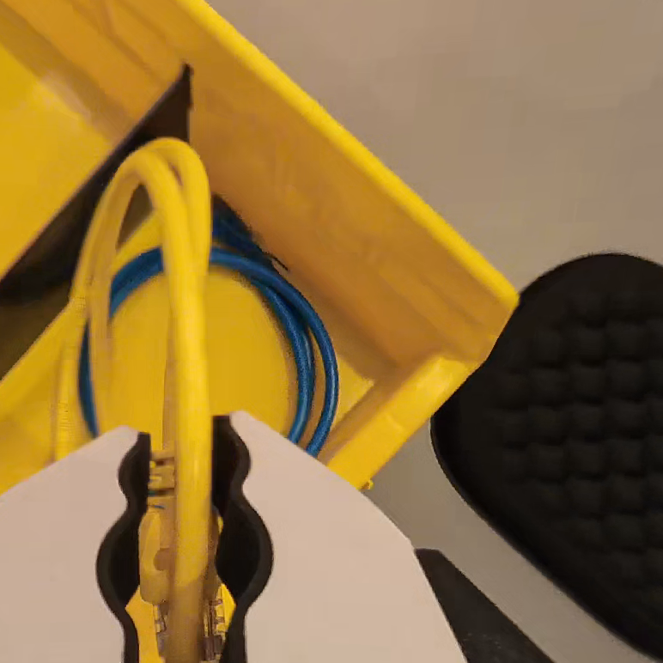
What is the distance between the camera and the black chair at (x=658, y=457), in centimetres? That's 32.2 cm.
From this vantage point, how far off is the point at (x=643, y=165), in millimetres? Looks like 362 mm.
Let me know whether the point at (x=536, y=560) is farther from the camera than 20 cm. Yes
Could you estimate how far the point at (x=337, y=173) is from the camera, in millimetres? That's 250 mm.
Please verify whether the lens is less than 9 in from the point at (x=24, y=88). No
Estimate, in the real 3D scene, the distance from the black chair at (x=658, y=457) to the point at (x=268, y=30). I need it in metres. Approximately 0.255 m.
